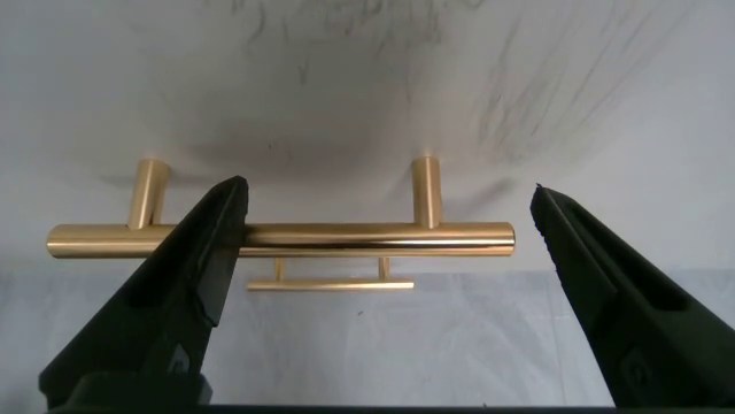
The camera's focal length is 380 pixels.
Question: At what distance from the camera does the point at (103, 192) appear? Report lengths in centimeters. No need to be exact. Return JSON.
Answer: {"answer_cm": 17}

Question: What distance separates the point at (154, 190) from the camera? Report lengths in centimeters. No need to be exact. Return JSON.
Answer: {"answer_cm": 15}

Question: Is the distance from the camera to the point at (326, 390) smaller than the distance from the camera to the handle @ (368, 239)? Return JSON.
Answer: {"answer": false}

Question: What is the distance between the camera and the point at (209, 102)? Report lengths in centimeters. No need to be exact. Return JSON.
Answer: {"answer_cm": 12}

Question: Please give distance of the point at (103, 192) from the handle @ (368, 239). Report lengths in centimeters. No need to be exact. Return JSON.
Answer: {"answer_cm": 13}

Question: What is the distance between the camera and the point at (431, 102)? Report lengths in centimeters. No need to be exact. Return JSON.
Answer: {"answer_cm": 13}

